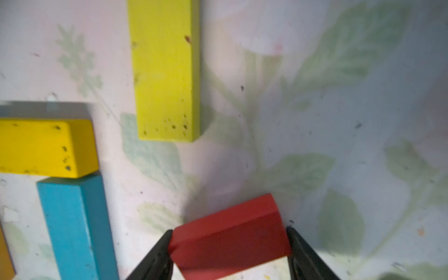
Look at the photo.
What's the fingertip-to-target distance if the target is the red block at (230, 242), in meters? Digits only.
0.015
